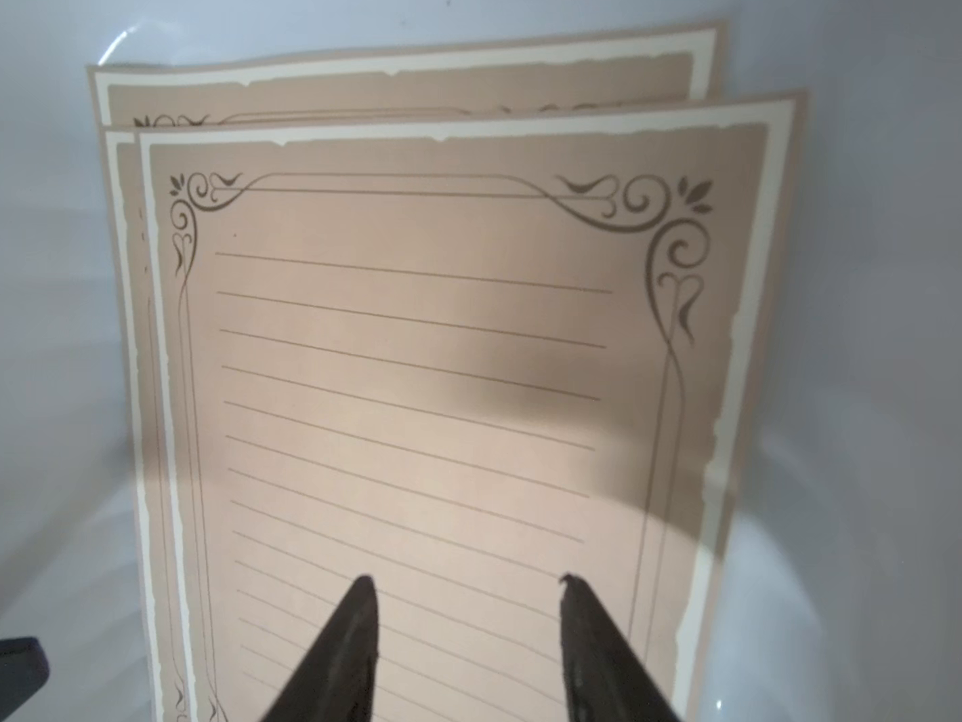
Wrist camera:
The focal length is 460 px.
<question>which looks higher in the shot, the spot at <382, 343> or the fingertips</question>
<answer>the spot at <382, 343></answer>
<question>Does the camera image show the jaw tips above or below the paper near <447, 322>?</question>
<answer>below</answer>
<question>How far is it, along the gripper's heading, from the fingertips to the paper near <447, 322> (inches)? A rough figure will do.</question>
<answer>2</answer>
